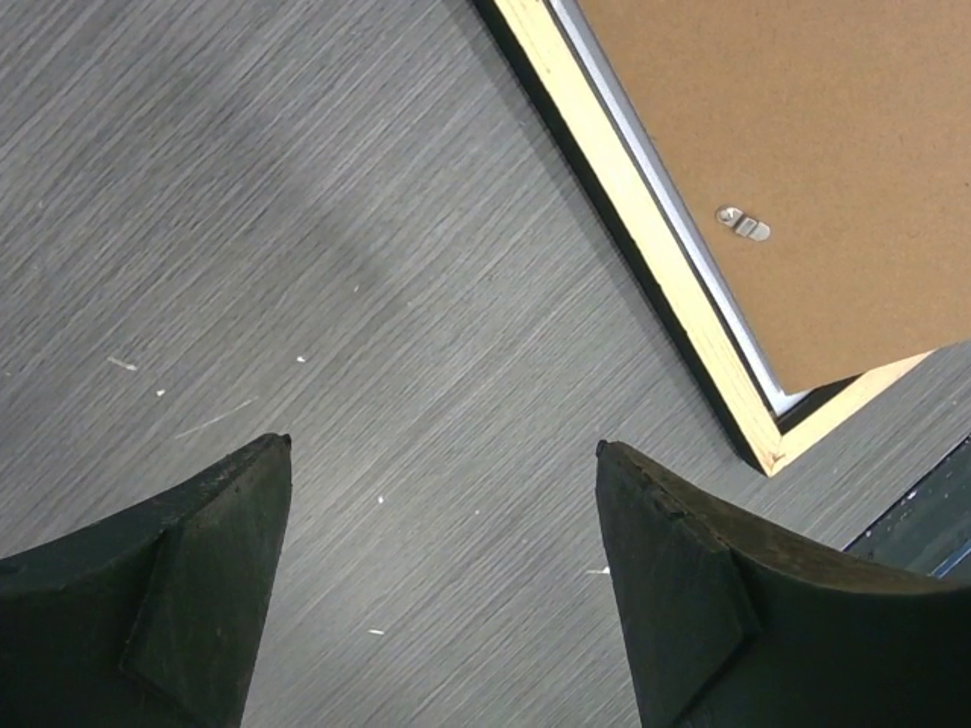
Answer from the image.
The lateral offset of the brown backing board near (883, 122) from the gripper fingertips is 149 mm right.
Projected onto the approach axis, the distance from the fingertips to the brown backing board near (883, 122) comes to 123 mm.
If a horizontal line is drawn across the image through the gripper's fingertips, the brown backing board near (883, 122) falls above it.
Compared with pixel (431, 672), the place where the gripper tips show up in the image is higher.
